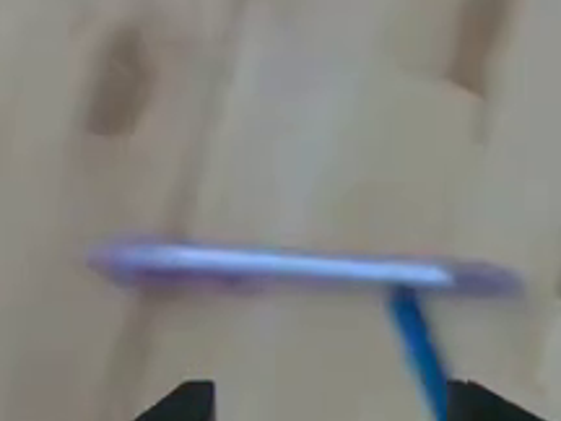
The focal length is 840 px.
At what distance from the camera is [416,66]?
281mm

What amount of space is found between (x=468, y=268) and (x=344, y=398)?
59 mm

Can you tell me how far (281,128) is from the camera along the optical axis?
272mm

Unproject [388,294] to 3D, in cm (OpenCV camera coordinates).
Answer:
(3.5, 2.7, 27.0)

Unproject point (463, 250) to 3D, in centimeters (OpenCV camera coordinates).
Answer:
(6.0, 1.3, 27.5)

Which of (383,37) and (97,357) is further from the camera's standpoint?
(383,37)

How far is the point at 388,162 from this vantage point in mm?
276

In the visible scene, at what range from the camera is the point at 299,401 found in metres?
0.263

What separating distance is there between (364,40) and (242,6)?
0.041 metres

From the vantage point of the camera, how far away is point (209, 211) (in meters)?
0.266

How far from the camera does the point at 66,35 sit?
26.7cm

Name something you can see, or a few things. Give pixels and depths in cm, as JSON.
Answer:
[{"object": "dark blue crayon", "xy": [419, 354], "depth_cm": 26.9}, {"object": "purple pen", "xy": [299, 271], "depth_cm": 26.5}]

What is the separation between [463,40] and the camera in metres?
0.284

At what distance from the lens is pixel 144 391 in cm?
25.7

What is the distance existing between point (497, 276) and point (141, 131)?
0.124 meters

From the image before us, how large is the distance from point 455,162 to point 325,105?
0.152 ft

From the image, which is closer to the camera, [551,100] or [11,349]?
[11,349]
